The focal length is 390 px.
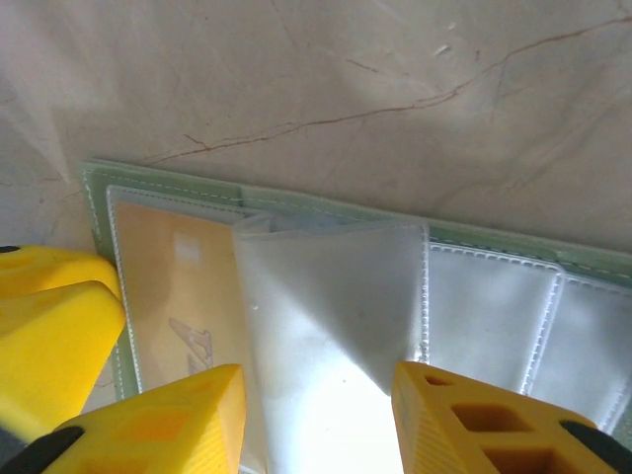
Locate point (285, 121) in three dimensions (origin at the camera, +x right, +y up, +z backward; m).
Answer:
(-0.006, 0.027, -0.088)

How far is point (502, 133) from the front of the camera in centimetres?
7.3

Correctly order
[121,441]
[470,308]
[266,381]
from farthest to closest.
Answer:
1. [266,381]
2. [470,308]
3. [121,441]

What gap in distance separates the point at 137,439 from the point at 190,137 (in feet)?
0.230

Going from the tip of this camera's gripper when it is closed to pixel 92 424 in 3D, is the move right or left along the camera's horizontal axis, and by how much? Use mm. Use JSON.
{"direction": "left", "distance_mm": 39}

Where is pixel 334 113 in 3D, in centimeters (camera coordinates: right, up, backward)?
(0.5, 2.7, -8.4)

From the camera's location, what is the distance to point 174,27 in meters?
0.090

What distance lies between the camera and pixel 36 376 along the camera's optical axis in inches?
3.54

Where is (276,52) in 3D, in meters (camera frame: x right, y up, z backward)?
(-0.007, 0.040, -0.083)

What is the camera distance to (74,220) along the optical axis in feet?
0.430

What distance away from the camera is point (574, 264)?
0.247ft

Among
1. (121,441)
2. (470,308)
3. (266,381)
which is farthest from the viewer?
(266,381)

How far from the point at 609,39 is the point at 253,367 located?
11.2 centimetres

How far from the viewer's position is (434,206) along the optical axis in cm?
8.3

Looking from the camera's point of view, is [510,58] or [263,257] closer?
[510,58]

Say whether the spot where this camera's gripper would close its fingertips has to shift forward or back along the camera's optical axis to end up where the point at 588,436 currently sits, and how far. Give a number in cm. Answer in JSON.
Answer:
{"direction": "back", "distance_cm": 3.4}

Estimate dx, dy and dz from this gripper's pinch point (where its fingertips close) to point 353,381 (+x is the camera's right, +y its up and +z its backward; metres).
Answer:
(0.010, -0.003, -0.011)

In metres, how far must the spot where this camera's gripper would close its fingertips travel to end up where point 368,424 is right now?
0.027

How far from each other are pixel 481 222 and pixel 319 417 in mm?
71

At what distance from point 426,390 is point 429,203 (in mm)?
38

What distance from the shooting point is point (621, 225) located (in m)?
0.071

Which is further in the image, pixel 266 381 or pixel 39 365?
pixel 266 381

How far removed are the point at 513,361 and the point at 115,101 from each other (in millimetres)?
118

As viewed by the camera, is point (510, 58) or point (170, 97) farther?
point (170, 97)

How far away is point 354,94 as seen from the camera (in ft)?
0.264

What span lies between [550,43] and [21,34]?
0.132 meters

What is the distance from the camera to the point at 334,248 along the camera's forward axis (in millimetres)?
93
